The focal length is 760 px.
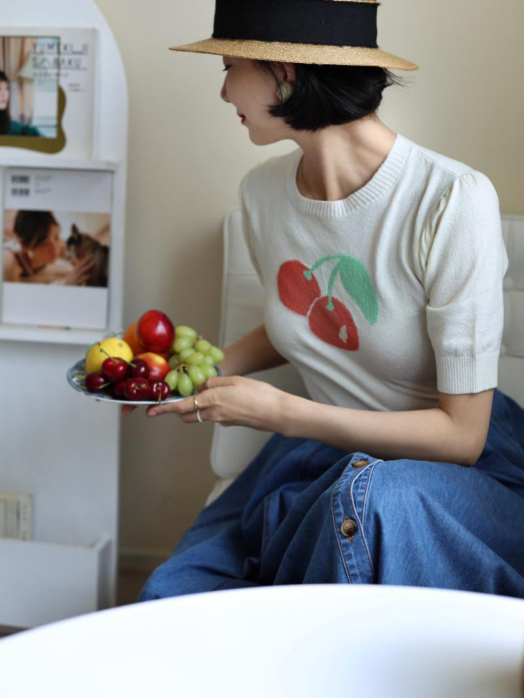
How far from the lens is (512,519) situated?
1143 millimetres

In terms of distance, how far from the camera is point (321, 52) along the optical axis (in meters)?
1.10

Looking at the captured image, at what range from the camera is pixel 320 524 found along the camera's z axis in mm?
1043

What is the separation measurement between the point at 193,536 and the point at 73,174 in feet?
2.91

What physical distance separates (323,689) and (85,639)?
16cm

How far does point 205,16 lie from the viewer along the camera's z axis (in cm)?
169

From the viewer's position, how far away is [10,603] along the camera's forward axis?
1834 mm

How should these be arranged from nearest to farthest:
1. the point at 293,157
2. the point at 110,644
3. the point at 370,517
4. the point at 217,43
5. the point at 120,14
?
the point at 110,644 < the point at 370,517 < the point at 217,43 < the point at 293,157 < the point at 120,14

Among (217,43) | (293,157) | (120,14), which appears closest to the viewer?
(217,43)

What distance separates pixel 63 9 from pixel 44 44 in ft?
0.28

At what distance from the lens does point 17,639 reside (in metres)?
0.49

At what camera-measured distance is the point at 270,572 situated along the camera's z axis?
1184 mm

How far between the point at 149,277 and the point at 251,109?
0.72 m

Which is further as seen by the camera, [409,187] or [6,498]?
[6,498]

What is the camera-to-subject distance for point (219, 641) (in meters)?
0.50

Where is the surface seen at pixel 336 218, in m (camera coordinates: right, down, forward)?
(0.13, -0.22, 1.28)

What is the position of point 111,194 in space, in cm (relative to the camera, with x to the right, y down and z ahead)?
(-34, -35, 173)

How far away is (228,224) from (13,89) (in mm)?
588

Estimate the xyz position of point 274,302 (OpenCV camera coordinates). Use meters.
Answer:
(0.02, -0.09, 1.40)

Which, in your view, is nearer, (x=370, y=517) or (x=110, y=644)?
(x=110, y=644)

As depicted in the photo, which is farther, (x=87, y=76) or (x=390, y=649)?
(x=87, y=76)

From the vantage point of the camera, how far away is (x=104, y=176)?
1729 mm

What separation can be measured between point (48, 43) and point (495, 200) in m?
1.08
